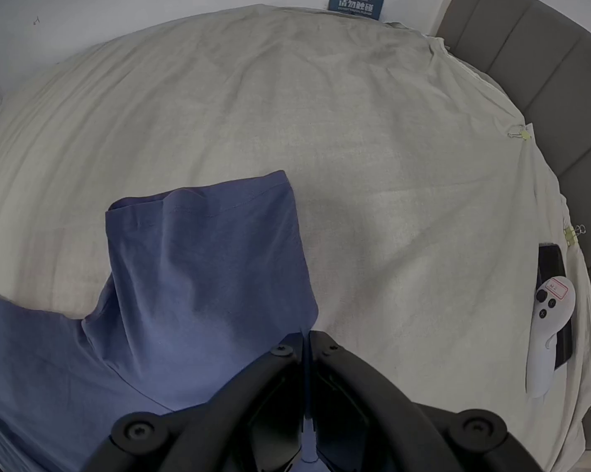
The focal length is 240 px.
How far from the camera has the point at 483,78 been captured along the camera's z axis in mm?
314

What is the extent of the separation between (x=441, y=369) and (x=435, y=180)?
0.592 feet

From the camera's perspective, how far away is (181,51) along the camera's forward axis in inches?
12.71

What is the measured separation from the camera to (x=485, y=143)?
245mm

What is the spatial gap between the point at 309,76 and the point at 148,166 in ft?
0.78

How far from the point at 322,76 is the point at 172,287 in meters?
0.31

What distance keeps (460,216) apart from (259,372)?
0.729ft

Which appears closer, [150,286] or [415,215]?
[150,286]

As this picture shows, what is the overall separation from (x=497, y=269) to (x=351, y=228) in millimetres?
158

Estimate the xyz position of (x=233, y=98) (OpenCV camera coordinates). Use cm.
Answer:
(-7.8, -16.7, 25.1)

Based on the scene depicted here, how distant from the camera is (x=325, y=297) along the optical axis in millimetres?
166

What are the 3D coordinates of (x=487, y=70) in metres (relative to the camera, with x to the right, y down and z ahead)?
(0.427, -0.377, 0.321)

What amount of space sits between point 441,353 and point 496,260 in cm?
11.2

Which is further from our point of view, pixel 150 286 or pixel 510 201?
pixel 510 201

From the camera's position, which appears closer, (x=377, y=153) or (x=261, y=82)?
(x=377, y=153)

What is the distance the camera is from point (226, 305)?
0.15 m

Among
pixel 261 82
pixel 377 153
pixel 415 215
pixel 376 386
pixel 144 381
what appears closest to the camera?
pixel 376 386

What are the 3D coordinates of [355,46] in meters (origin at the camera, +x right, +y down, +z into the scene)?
(0.109, -0.362, 0.344)

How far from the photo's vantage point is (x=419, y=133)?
0.24 metres

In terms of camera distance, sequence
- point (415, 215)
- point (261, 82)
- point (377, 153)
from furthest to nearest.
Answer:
point (261, 82) > point (377, 153) > point (415, 215)

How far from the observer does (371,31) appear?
1.369 feet

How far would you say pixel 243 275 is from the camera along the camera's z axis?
6.17 inches

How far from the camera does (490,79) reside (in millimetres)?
305
